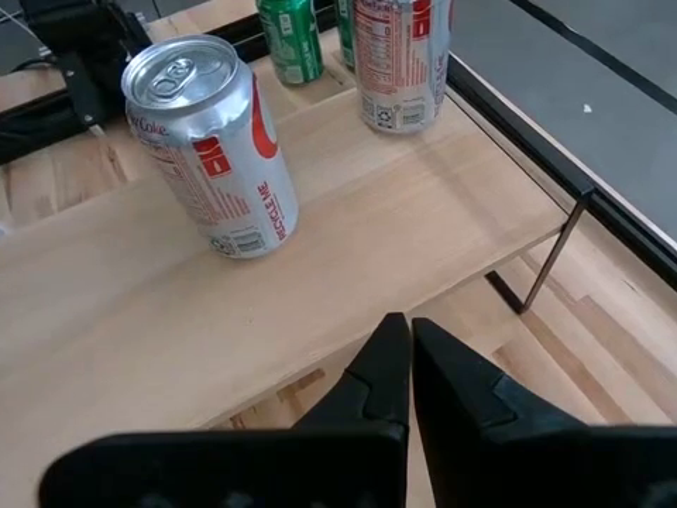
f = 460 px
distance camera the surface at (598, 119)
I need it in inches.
about 64.7 inches
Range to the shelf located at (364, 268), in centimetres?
about 29.1 centimetres
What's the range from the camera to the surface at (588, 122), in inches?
about 64.6 inches
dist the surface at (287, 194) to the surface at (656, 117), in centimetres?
about 186.9 centimetres
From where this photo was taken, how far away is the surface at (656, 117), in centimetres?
about 161.3 centimetres
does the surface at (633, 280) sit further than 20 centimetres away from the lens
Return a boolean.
true
